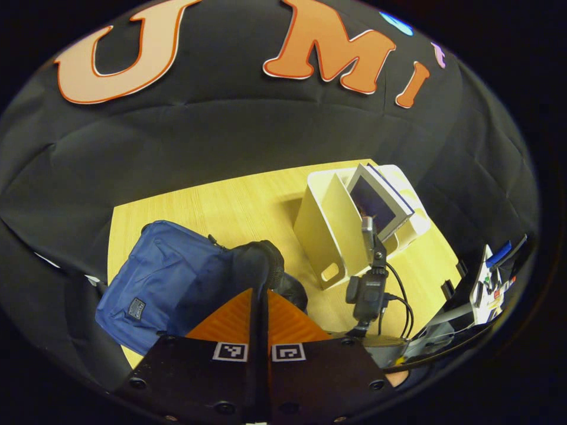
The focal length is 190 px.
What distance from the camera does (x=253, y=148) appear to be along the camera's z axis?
50.9 centimetres

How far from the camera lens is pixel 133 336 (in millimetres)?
181

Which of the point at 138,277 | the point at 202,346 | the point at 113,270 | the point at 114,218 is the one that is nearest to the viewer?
the point at 202,346

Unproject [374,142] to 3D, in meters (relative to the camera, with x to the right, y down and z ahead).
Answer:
(0.413, -0.345, 0.714)

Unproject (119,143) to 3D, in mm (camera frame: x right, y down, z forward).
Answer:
(-365, -188, 281)

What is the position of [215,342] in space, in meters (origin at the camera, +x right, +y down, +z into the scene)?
(-0.028, 0.068, 0.063)

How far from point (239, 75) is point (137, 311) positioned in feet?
1.825

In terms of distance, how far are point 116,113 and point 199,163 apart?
0.937 feet

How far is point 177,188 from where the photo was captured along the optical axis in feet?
1.691

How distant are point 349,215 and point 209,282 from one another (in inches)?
13.42

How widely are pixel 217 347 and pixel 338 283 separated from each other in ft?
1.405

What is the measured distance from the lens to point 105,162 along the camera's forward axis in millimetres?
293

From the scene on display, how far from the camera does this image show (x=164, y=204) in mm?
501

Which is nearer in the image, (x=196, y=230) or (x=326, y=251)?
(x=326, y=251)

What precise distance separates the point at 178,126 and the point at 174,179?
0.203 m

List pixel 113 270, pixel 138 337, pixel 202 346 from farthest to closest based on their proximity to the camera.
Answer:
pixel 113 270 > pixel 138 337 > pixel 202 346

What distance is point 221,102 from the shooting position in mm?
328

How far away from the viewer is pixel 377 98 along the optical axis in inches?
18.58

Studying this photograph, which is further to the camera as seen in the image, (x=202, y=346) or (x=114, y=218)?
(x=114, y=218)

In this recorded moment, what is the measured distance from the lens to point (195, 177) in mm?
516

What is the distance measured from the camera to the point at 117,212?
0.436 m

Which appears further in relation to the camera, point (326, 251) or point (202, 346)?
point (326, 251)

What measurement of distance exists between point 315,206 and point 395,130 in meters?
0.664
